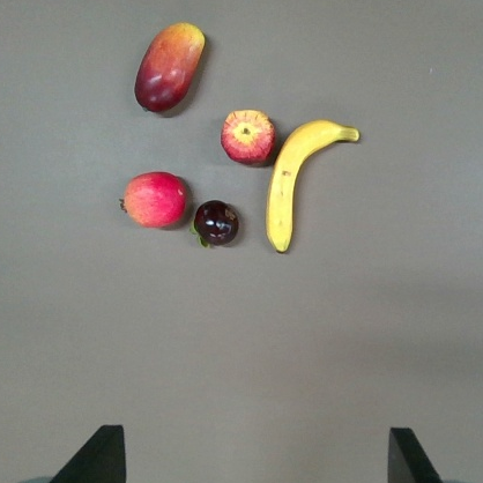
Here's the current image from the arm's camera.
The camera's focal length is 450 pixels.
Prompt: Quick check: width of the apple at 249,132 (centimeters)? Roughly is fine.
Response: 7 cm

